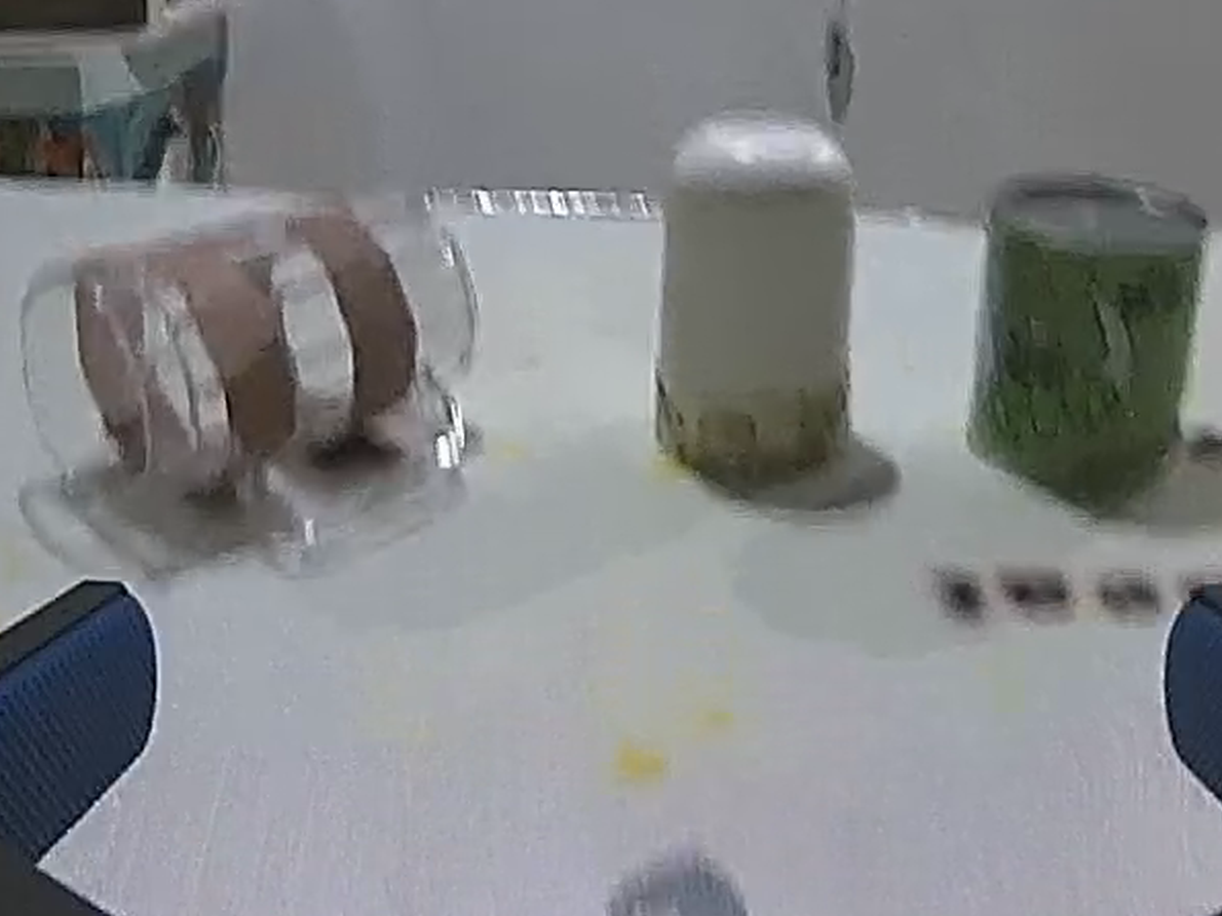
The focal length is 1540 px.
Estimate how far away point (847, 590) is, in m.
0.41
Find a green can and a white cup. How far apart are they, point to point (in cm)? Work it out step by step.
Green can: at (1083, 335), depth ≈ 45.4 cm
White cup: at (754, 294), depth ≈ 47.1 cm
Difference in the image plane ≈ 10.0 cm
Depth difference = 47.1 - 45.4 = 1.7 cm
Total distance = sqrt(difference in the image plane^2 + depth difference^2) = sqrt(10.0^2 + 1.7^2) = 10.1 cm
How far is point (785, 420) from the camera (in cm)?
47.9
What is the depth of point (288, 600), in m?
0.40
